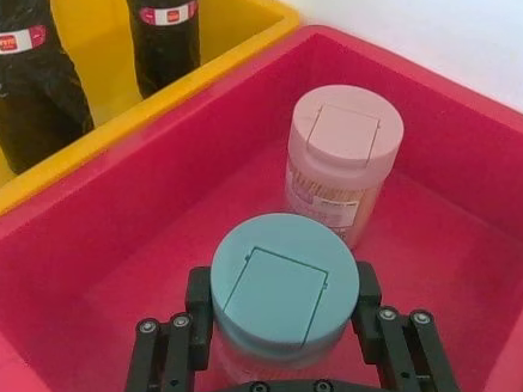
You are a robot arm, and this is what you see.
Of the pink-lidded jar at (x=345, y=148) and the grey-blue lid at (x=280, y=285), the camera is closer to the grey-blue lid.
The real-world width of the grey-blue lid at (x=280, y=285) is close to 47 mm.
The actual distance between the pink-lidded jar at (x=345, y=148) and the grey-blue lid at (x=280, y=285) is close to 72 mm.
